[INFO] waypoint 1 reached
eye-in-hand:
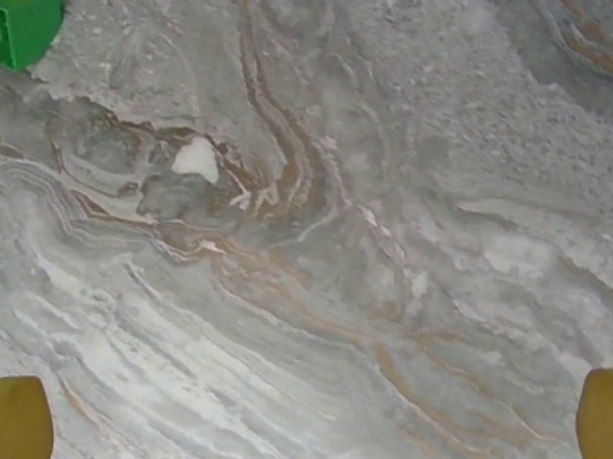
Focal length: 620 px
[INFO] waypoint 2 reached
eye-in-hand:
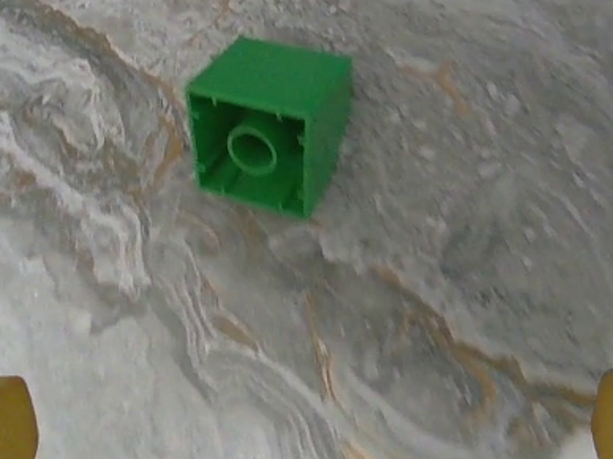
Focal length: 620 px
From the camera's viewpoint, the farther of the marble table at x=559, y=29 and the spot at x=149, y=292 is the spot at x=149, y=292.
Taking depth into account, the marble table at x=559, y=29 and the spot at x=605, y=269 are 6.0 centimeters apart.
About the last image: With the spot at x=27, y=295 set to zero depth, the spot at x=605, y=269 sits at -4.0 centimeters.
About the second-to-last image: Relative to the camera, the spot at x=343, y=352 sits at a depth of 23.8 centimeters.
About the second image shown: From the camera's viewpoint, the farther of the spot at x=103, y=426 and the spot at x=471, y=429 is the spot at x=103, y=426.
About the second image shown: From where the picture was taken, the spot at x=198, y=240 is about 17.1 centimeters away.
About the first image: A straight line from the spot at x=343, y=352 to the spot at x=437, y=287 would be 4.3 centimeters long.
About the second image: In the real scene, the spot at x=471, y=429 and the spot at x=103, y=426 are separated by 9.9 centimeters, point to point.
